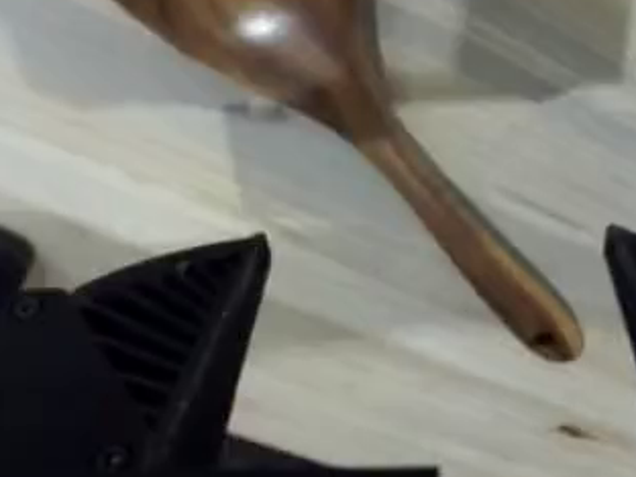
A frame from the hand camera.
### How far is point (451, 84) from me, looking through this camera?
~24.0 centimeters

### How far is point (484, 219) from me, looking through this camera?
~27.0 centimeters

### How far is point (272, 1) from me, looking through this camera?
~21.8 centimeters

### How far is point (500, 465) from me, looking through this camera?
~35.5 centimeters

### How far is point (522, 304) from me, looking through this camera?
~27.6 centimeters

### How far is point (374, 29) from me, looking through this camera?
~23.0 centimeters

